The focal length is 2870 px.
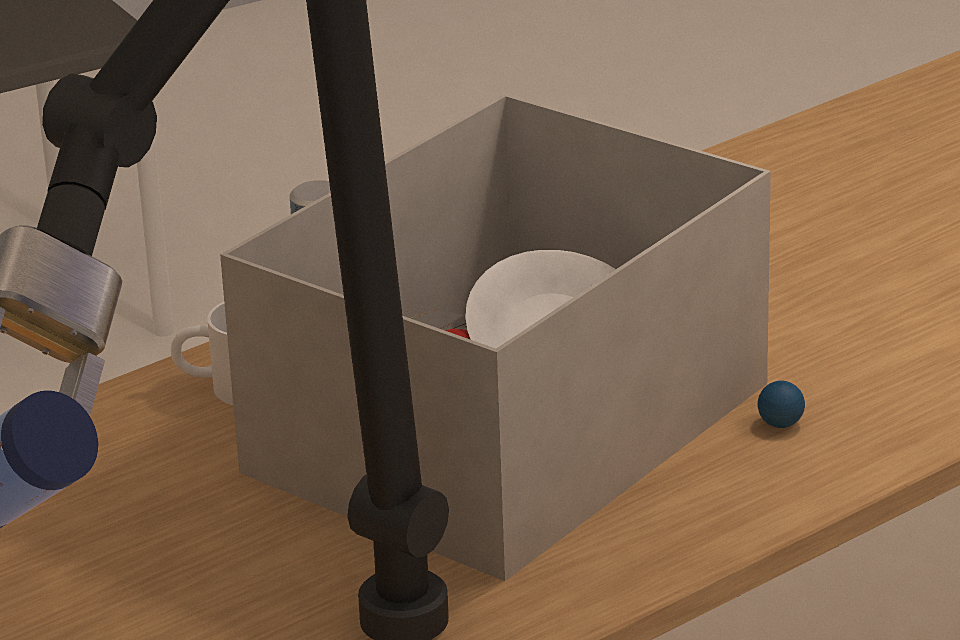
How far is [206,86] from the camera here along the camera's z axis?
191.24 inches

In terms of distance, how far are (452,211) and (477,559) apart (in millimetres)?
426

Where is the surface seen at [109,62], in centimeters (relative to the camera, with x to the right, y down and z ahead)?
(-26.2, -18.2, 202.8)

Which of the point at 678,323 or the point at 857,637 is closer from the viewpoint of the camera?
the point at 678,323

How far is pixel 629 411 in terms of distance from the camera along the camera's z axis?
2.482 meters

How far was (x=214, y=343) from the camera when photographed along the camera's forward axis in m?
2.649

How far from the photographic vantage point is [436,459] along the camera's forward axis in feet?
7.835

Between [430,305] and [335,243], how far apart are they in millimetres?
176

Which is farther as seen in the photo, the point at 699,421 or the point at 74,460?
the point at 699,421

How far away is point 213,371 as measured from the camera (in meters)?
2.672

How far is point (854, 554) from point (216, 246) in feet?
4.056

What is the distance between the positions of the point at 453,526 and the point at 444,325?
0.279 m

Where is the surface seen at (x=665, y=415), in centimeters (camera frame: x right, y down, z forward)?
(16.4, 8.4, 253.3)

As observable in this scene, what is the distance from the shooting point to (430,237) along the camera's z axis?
8.822ft

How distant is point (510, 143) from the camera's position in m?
2.744

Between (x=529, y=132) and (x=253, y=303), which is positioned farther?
(x=529, y=132)

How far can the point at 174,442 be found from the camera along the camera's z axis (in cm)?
261.2
